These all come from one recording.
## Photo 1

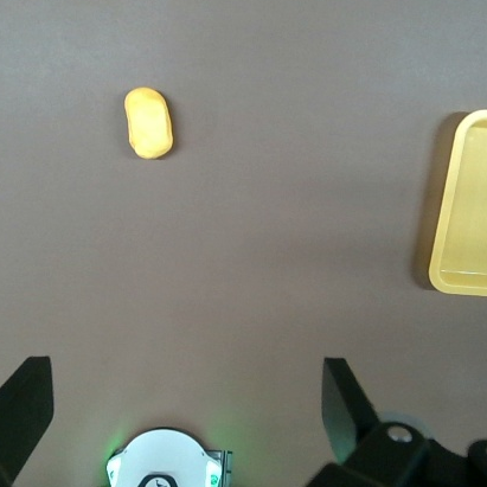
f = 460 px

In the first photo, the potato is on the left.
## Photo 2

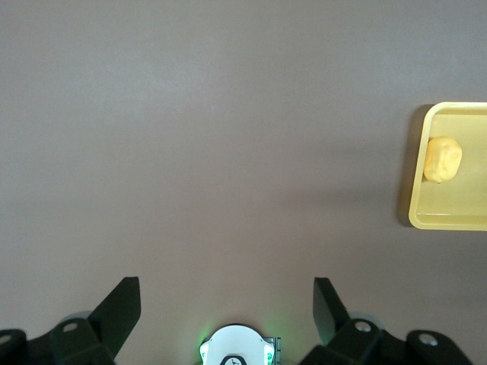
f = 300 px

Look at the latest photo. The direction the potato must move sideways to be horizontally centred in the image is left.
